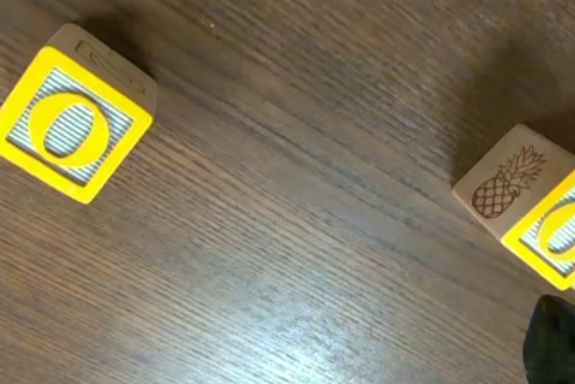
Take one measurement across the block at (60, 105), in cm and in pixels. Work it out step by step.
Physical size ≈ 3.0 cm
Edge pixels: (20, 78), (128, 152)
Size in the image = √((128 − 20)² + (152 − 78)²) = 131 px
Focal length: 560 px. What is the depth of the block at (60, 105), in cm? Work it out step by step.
Distance from the camera = focal length × physical size / size in the image = 560 × 3.0 / 131 = 12.8 cm
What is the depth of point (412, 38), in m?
0.16
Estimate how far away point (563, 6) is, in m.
0.16
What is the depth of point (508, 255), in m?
0.19
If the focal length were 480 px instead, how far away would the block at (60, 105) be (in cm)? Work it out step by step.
Distance from the camera = focal length × physical size / size in the image = 480 × 3.0 / 131 = 11.0 cm
